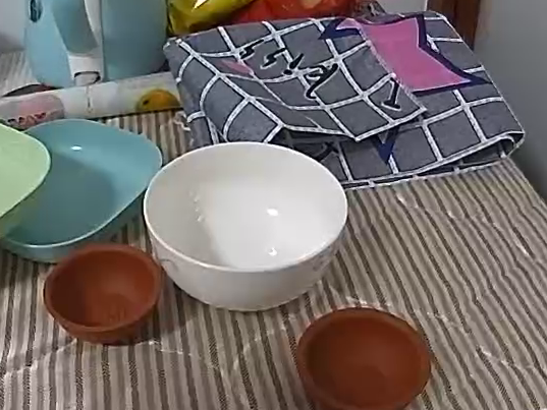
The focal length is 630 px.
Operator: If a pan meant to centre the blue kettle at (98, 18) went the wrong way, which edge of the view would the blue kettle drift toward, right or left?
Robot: left
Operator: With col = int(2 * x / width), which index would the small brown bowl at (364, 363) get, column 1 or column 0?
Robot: column 1
